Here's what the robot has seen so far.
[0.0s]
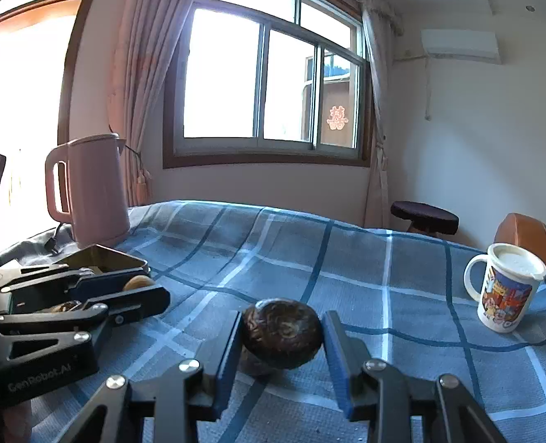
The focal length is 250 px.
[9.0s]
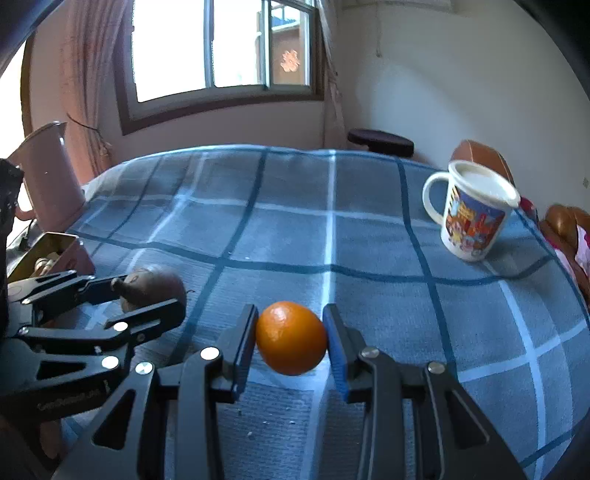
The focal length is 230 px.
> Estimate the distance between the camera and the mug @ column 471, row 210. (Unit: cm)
17.4 cm
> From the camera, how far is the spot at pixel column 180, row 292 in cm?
13.6 cm
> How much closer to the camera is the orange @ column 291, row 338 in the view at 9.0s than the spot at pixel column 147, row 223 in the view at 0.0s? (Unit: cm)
41.8 cm
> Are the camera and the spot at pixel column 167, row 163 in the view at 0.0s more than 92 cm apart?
yes
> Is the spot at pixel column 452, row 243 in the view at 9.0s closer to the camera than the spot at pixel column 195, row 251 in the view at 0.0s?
yes
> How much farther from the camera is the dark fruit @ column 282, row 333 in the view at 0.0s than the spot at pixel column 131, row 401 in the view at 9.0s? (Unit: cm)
5.4 cm
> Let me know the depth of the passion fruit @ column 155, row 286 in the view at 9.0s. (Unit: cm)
12.2 cm
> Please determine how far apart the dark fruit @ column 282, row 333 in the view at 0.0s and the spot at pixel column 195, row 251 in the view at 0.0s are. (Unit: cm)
33.9 cm
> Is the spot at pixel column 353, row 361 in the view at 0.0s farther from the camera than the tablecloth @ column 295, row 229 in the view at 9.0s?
no
